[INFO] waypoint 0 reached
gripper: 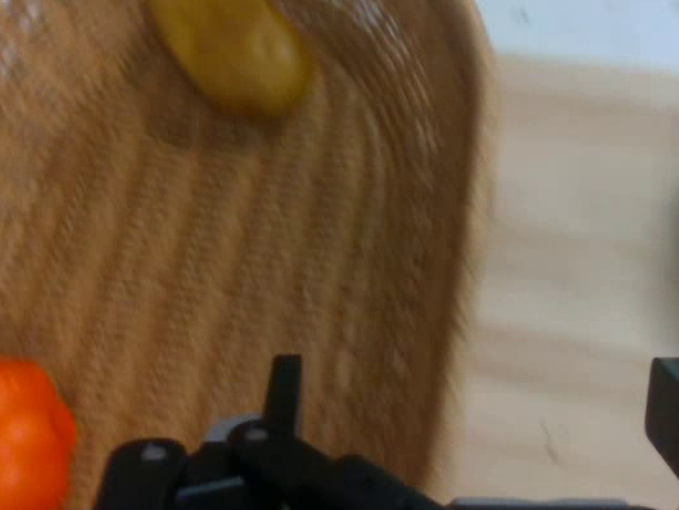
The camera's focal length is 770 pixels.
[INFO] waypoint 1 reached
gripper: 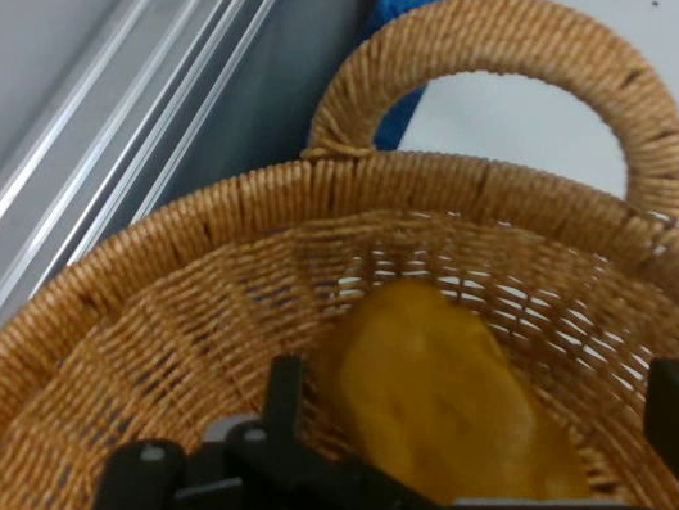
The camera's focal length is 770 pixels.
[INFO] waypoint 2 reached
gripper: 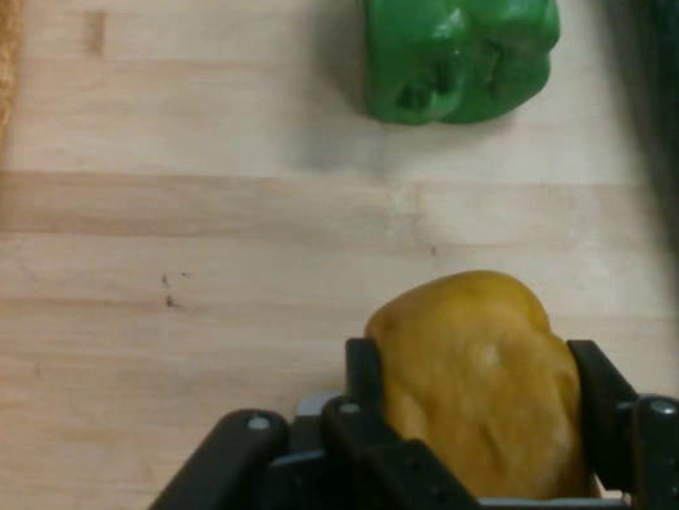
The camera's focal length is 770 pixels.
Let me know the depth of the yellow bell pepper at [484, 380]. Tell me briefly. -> Looks like 15.9 centimetres.
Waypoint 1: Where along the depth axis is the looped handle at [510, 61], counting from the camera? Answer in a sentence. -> That's 19.9 centimetres.
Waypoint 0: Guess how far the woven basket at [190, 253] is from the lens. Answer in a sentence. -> I'd estimate 36.9 centimetres.
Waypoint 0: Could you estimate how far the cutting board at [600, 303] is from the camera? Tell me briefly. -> About 35.3 centimetres from the camera.
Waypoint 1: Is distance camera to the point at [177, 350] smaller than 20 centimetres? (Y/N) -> N
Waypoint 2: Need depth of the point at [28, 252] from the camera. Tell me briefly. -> Roughly 28.5 centimetres.
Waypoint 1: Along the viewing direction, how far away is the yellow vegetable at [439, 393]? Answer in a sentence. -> It's roughly 22.5 centimetres from the lens.
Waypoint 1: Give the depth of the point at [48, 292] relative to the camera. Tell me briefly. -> 22.3 centimetres from the camera.
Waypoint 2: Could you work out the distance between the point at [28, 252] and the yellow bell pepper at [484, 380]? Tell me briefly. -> About 19.2 centimetres apart.
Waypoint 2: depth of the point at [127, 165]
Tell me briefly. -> Somewhere near 29.6 centimetres.
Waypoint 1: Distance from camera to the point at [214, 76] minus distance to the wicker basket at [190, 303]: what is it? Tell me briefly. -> Estimated 23.2 centimetres.
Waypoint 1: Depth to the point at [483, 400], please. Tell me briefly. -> Roughly 22.3 centimetres from the viewpoint.
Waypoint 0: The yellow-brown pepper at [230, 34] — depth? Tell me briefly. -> Maybe 34.1 centimetres.
